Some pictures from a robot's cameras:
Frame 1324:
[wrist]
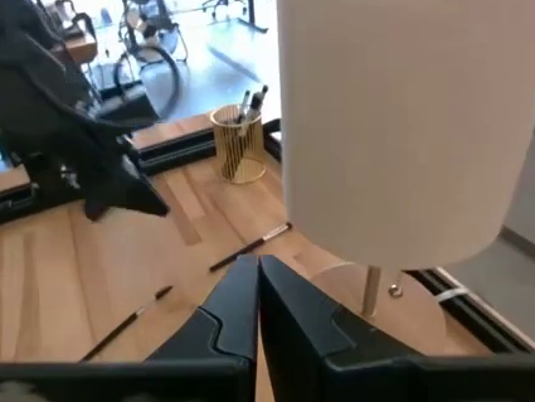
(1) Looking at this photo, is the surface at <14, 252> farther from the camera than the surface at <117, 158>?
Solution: yes
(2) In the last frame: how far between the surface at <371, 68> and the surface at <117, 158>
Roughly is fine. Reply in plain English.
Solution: My estimate is 258 mm.
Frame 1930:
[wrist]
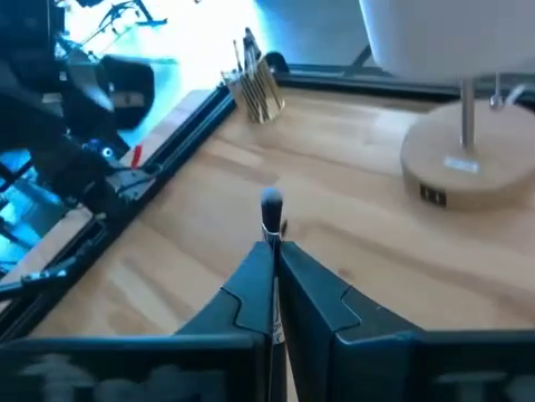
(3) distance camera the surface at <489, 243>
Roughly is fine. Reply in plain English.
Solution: About 363 mm from the camera.
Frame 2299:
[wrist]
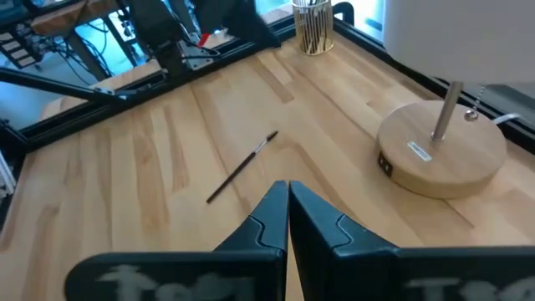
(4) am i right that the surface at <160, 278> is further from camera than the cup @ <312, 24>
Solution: no
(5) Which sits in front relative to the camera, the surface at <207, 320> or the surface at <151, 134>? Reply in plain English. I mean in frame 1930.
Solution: Looks like the surface at <207, 320>.
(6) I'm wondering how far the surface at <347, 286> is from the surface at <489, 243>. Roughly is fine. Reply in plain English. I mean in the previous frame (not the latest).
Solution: approx 349 mm
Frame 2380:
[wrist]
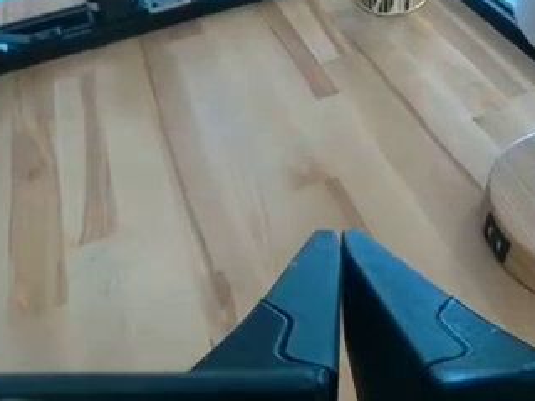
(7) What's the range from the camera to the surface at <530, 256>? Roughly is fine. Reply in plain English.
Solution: Roughly 334 mm.
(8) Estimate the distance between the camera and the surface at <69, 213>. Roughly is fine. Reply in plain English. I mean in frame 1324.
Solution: Approximately 619 mm.
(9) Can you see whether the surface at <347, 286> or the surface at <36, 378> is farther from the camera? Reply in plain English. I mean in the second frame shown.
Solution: I'd go with the surface at <347, 286>.
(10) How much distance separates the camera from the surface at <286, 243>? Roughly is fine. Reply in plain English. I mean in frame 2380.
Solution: I'd estimate 406 mm.
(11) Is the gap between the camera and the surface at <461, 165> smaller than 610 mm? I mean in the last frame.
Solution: yes
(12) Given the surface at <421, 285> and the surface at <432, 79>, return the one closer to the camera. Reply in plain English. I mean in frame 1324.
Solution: Looks like the surface at <432, 79>.
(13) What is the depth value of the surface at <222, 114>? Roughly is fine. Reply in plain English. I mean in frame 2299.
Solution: 514 mm, roughly.
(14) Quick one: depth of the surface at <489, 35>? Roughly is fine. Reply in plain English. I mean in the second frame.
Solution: Depth: 245 mm.
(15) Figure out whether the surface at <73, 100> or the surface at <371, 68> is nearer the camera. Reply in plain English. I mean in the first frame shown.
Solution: The surface at <371, 68> is nearer the lens.
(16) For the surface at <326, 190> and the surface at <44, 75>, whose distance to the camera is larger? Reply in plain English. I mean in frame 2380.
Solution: The surface at <44, 75>, it's more distant.
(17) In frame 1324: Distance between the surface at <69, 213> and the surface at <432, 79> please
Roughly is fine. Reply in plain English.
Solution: About 576 mm apart.
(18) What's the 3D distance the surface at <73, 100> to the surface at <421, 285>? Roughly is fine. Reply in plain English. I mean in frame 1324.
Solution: I get 372 mm.
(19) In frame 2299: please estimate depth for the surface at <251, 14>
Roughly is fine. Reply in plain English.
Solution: Roughly 332 mm from the viewpoint.
